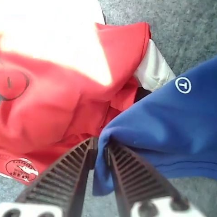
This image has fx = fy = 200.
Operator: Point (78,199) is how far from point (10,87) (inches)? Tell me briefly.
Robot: The distance from point (10,87) to point (78,199) is 3.8 in.
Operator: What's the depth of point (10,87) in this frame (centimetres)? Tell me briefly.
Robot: The distance between the lens and point (10,87) is 14.8 cm.
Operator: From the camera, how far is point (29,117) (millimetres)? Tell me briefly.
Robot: Point (29,117) is at a depth of 153 mm.
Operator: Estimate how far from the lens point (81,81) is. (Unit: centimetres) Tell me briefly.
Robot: Looking through the camera, point (81,81) is about 14.6 cm away.
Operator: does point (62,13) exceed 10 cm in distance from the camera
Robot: yep
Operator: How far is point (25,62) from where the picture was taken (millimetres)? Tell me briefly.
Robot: Looking through the camera, point (25,62) is about 152 mm away.
